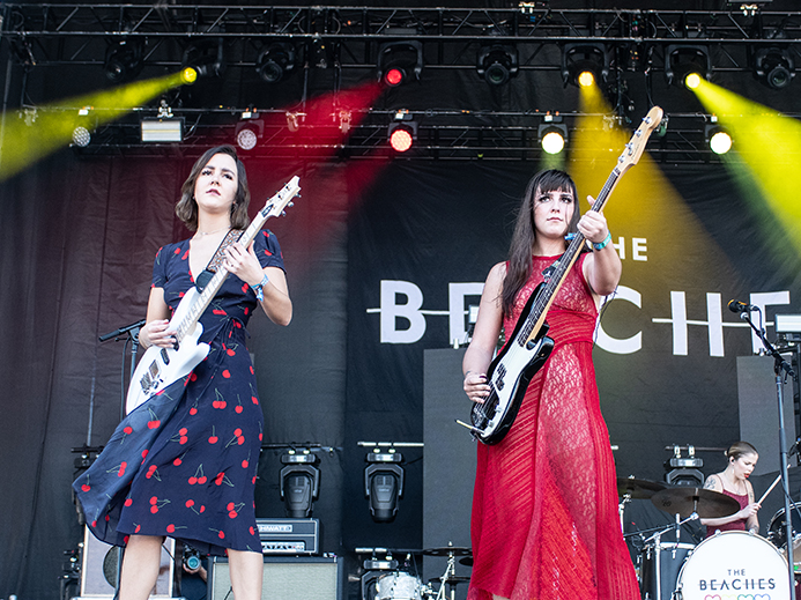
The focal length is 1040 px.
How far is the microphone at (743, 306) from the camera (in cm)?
487.1
